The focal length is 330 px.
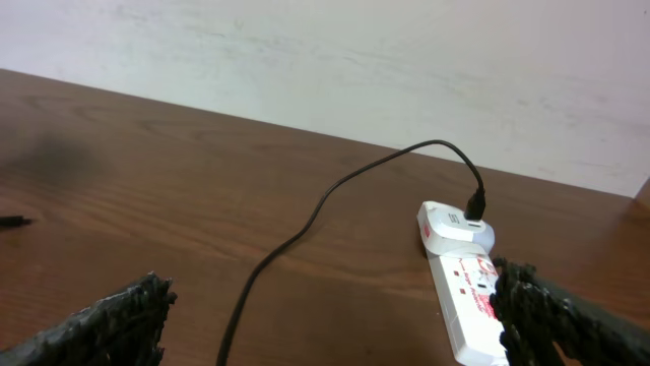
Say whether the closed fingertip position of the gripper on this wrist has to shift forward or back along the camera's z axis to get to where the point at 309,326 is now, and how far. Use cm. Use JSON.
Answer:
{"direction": "forward", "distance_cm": 17.8}

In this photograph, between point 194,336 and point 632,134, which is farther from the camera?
point 632,134

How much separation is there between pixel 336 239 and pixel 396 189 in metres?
0.161

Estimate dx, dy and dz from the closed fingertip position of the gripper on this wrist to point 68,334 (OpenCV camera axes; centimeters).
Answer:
(-4.9, -0.5, -3.1)

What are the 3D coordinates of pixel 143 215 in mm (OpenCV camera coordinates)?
(-193, 36, 355)

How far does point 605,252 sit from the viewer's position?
0.438 m

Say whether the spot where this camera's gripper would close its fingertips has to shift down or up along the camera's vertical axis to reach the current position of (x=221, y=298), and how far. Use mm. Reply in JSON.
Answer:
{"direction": "down", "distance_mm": 65}

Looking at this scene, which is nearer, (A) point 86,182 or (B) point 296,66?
(A) point 86,182

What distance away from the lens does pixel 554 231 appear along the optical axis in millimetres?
461

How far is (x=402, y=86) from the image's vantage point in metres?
0.563

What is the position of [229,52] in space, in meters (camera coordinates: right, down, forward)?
(-0.160, -0.222, 0.564)

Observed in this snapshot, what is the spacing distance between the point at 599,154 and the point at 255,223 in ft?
2.027

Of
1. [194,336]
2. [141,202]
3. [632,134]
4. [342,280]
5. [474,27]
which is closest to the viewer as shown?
[194,336]

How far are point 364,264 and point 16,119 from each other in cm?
54.3

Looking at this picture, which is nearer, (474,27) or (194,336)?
(194,336)

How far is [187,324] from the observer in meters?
0.256

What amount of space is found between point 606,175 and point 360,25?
1.730 ft

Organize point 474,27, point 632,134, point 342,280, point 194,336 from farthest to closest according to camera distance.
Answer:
1. point 632,134
2. point 474,27
3. point 342,280
4. point 194,336

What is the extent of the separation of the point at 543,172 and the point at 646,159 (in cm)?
16.4

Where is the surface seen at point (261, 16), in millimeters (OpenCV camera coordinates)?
(-98, -266, 531)

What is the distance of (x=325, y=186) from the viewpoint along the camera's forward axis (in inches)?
18.27

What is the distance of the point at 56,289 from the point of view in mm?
264

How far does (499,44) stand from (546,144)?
20.7 centimetres

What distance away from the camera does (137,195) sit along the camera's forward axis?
0.379m

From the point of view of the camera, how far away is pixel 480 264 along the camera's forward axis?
1.078 feet

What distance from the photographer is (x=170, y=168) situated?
44.0 centimetres

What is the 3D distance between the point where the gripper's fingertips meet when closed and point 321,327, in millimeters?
199
